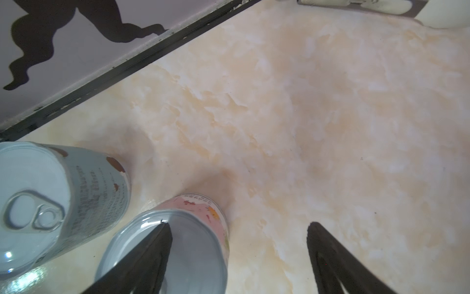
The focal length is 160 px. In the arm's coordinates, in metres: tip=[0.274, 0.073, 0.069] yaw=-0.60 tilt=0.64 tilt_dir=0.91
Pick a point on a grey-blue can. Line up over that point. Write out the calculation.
Grey-blue can: pixel (84, 193)
Going straight down, the gripper lands at: (233, 208)
Error right in the picture ≈ -0.100 m
Error up in the picture ≈ 0.020 m
Picture right, in the arm's axes = (cos(yaw), sin(yaw)) = (cos(-0.60), sin(-0.60)) = (0.825, -0.565)
Picture up, in the arm's axes = (-sin(yaw), cos(yaw)) = (0.565, 0.825)
Move = error right × picture right + error up × picture up = -0.100 × (0.825, -0.565) + 0.020 × (0.565, 0.825) = (-0.071, 0.073) m
New position = tip + move = (0.274, 0.073) + (-0.071, 0.073) = (0.203, 0.146) m
Distance to move = √((-0.071)² + 0.073²) = 0.102 m
Lined up before the move (within 0.02 m)? 0.102 ≥ 0.02, so no
